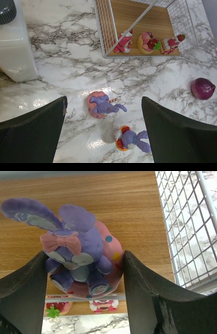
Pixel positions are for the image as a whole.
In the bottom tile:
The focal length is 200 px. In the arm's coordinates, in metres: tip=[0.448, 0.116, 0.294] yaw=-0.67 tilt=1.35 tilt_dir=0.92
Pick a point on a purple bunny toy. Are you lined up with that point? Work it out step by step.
Purple bunny toy: pixel (78, 244)
Going straight down, the gripper lands at: (86, 256)
Gap right in the picture ≈ 0.001 m
Gap up in the picture ≈ -0.007 m, ignoring height (the point only appears above the landing spot because of the viewpoint)
Picture right, in the arm's axes = (cos(yaw), sin(yaw)) = (cos(-0.67), sin(-0.67)) = (0.784, -0.621)
Picture up, in the arm's axes = (-sin(yaw), cos(yaw)) = (0.621, 0.784)
Move = gap right * picture right + gap up * picture up = 0.001 * (0.784, -0.621) + (-0.007) * (0.621, 0.784) = (-0.004, -0.006) m
New position = tip + move = (0.448, 0.116) + (-0.004, -0.006) = (0.444, 0.110) m
Distance to move = sqrt((-0.004)^2 + (-0.006)^2) = 0.007 m
Lined up (within 0.02 m)? 0.007 < 0.02, so yes
